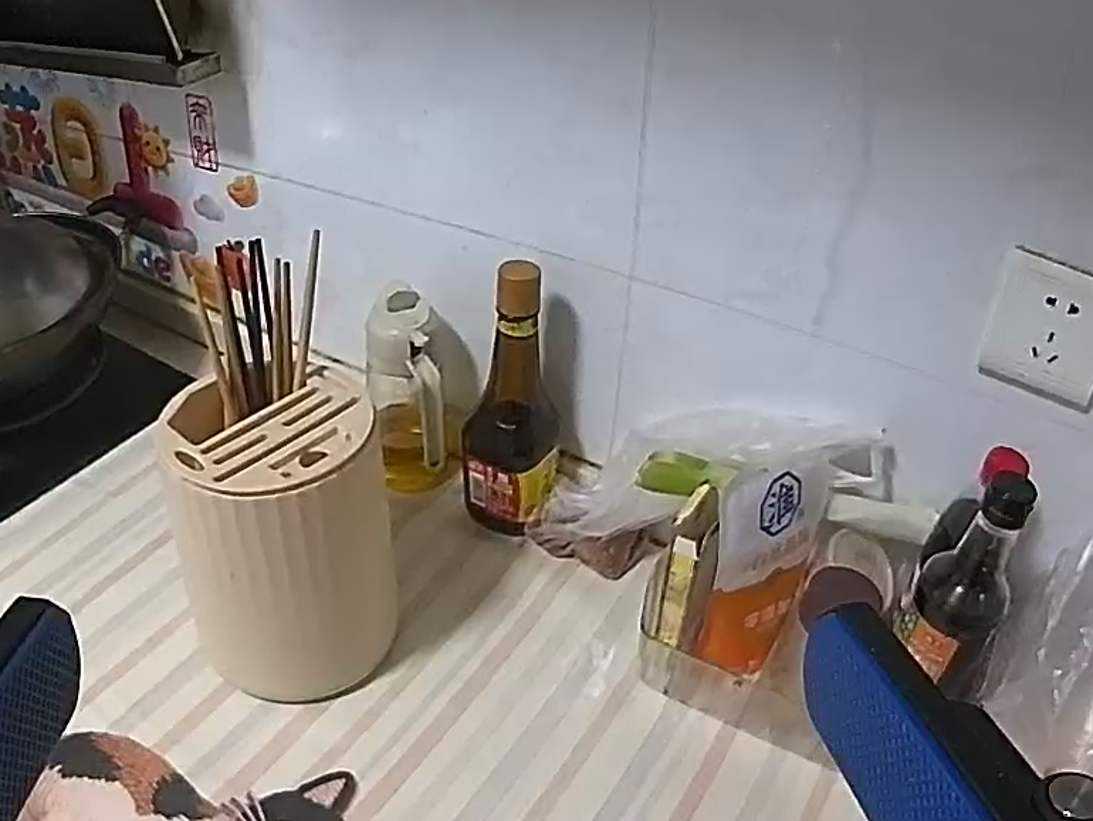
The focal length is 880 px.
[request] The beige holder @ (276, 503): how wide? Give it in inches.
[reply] 5.5 in.
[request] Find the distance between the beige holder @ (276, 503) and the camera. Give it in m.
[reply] 0.507 m.
